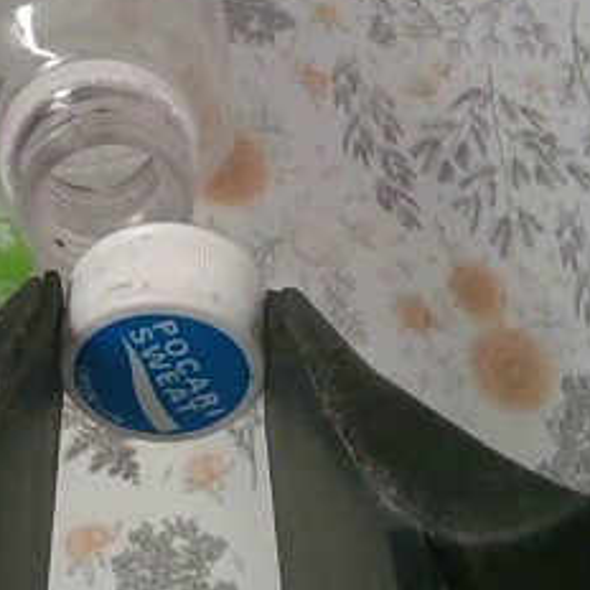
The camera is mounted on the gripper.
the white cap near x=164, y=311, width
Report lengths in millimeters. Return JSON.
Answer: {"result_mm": 26}
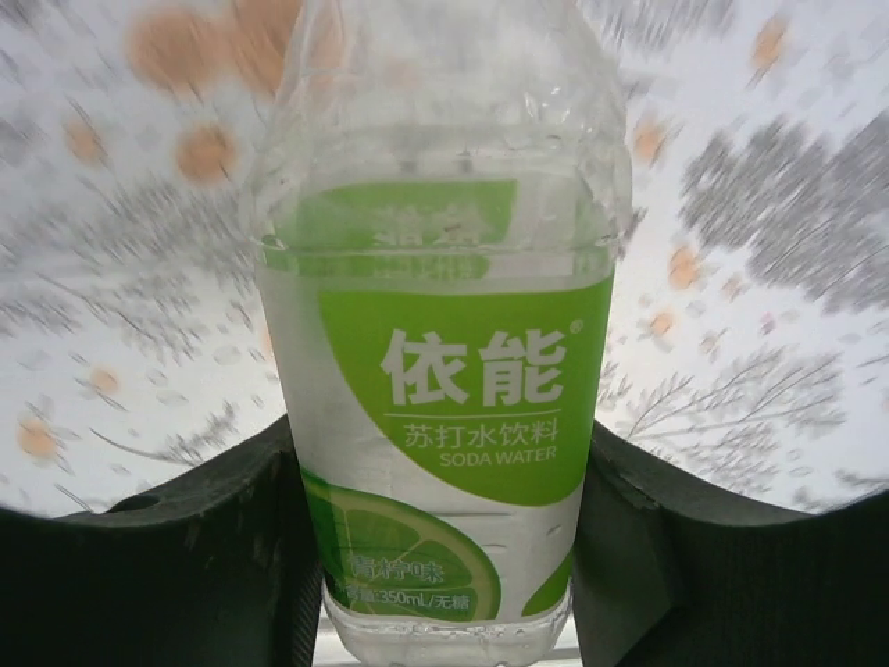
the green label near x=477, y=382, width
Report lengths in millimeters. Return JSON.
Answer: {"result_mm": 38}
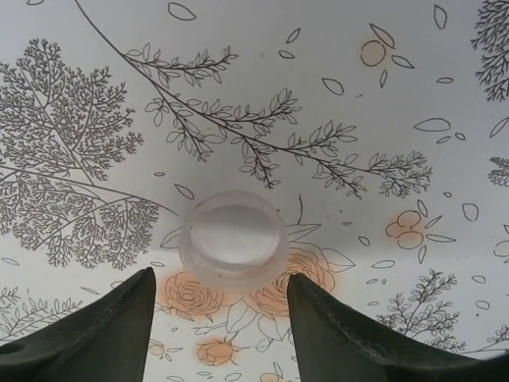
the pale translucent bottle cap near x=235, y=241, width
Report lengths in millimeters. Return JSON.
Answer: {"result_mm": 45}
